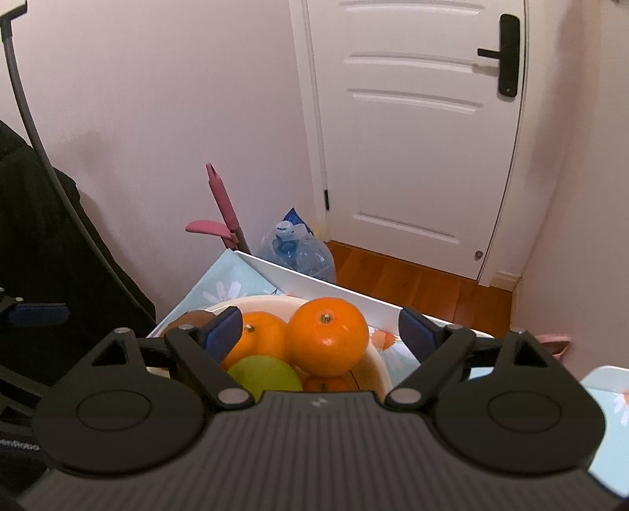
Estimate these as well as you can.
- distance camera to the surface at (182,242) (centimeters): 78
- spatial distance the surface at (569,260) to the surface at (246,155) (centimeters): 104
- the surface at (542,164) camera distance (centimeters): 76
